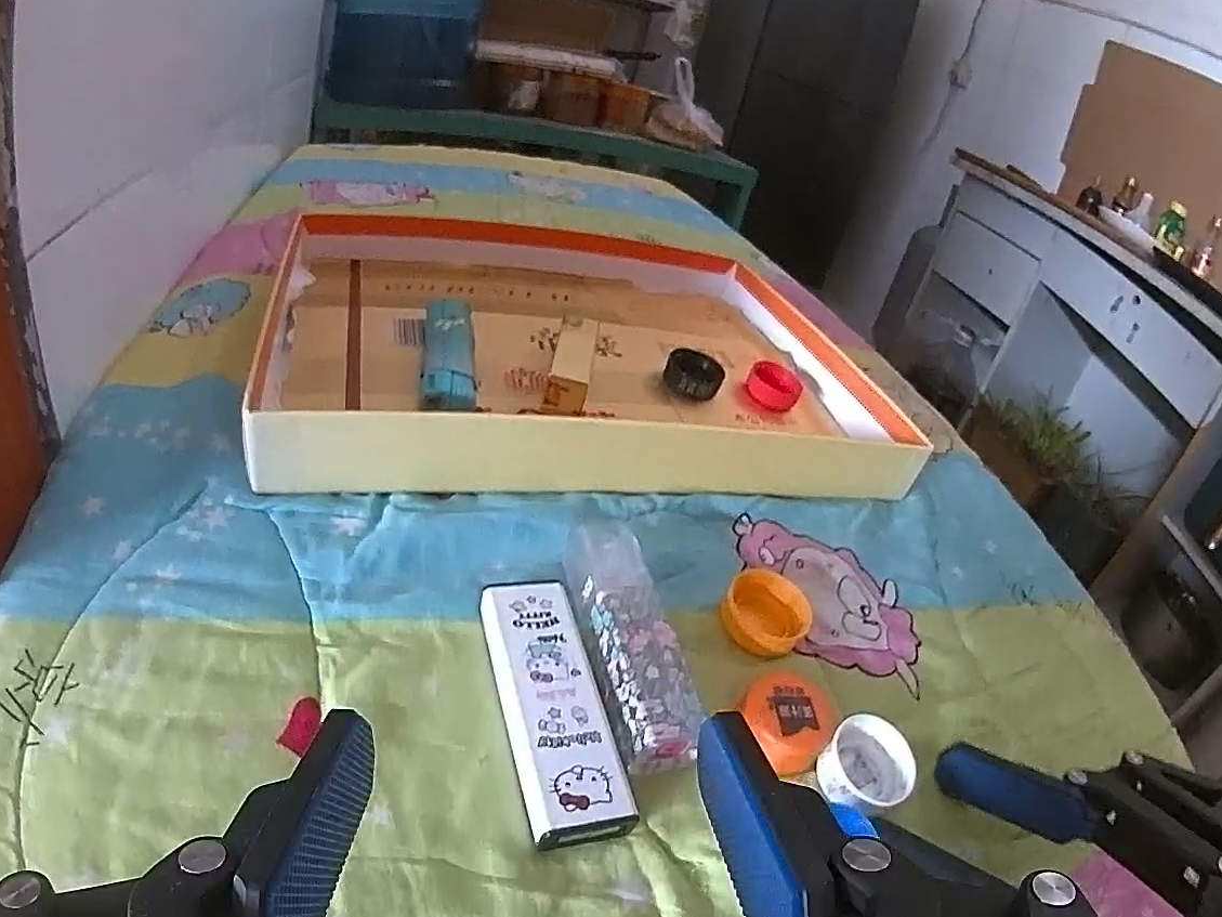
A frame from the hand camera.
Compared with the tan block @ [569, 370], the white cap @ [866, 759] sits to the right in the photo.
the red cap @ [774, 384] is the destination; in depth from the camera, the white cap @ [866, 759] goes farther
For the red cap @ [774, 384] to get to the teal case @ [446, 353], it must be dragged across the image to the left.
Sliding the white Hello Kitty box @ [559, 729] over to the teal case @ [446, 353] would move it in the image in this vertical direction: up.
To be in the horizontal centre of the wrist-camera image, the dark fridge @ [813, 79] would need to be nudged to the left.
